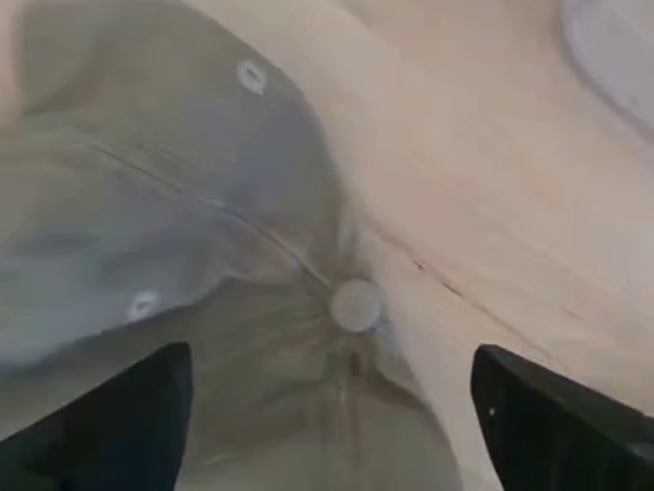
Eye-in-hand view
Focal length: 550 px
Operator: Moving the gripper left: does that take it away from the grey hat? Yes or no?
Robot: No
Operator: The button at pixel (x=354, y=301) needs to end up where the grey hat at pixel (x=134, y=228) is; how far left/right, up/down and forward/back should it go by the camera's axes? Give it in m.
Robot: 0.06 m left; 0.02 m up; 0.02 m back
